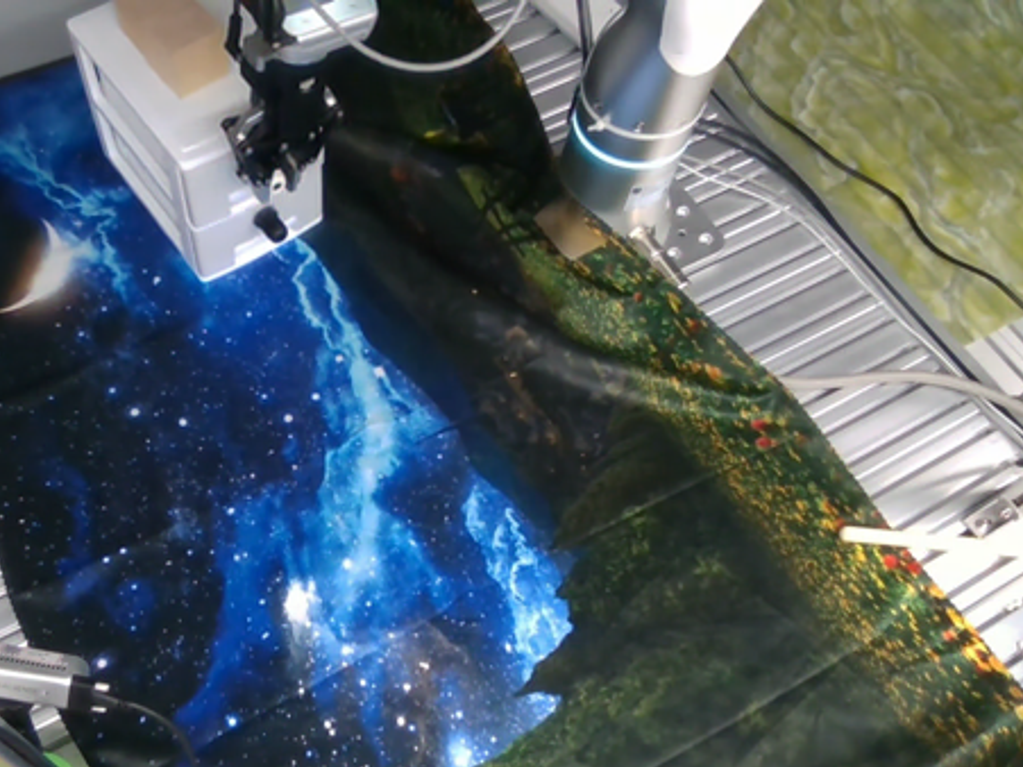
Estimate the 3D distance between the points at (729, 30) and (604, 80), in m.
0.12
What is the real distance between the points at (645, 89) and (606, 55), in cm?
5.2
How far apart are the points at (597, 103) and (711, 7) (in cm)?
17.0
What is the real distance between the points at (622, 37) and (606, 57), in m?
0.03
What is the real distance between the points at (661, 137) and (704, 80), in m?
0.07
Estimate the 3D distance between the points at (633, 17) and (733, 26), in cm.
8.8
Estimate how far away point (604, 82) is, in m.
1.02
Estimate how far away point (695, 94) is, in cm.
100.3
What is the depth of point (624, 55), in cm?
98.2
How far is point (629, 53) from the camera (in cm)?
97.6
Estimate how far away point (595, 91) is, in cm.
104.1
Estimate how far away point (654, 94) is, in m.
0.99
